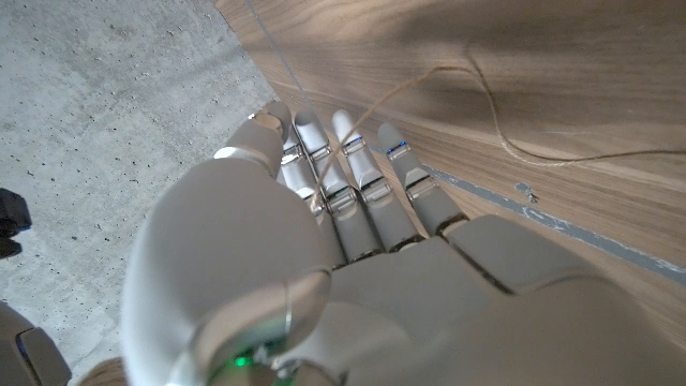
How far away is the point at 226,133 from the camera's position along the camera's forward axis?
66.0cm

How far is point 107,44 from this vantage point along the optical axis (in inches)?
18.97

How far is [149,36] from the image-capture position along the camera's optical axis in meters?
0.51

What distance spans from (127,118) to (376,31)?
0.60m

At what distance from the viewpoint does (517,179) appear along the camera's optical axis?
21.4cm

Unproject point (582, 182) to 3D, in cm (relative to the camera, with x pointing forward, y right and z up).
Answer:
(16.9, 17.3, 1.1)

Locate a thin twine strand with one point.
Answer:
[506,148]

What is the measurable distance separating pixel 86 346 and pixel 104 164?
0.51m

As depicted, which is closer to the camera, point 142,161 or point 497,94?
point 497,94

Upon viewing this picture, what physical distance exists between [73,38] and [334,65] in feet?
1.75

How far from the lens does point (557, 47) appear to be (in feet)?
0.42

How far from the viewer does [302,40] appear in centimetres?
33.9

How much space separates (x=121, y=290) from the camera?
0.67m

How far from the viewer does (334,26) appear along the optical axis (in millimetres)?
261

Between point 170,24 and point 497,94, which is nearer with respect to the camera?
point 497,94

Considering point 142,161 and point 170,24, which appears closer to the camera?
point 170,24

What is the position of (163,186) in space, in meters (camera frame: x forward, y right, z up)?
(0.627, -0.458, 0.032)

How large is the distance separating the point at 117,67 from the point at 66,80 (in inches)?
3.44
